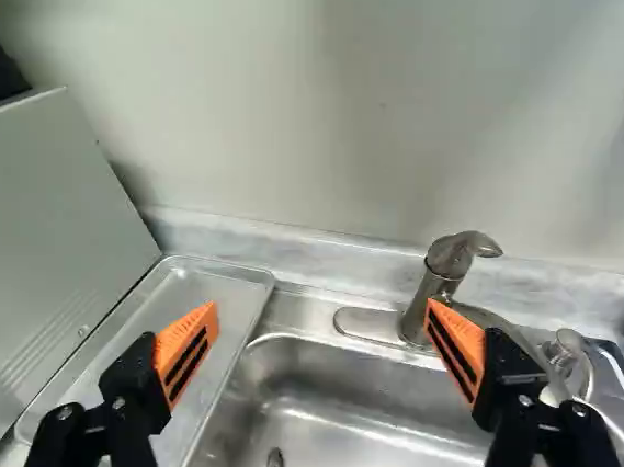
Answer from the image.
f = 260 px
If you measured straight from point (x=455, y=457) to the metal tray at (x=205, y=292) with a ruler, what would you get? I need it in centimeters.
50.3 cm
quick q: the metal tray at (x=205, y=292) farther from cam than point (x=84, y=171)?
yes
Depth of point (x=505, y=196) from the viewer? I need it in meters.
0.324 m
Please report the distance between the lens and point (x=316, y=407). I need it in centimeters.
45.1 cm
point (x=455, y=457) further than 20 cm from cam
yes
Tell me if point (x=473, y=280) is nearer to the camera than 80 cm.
yes
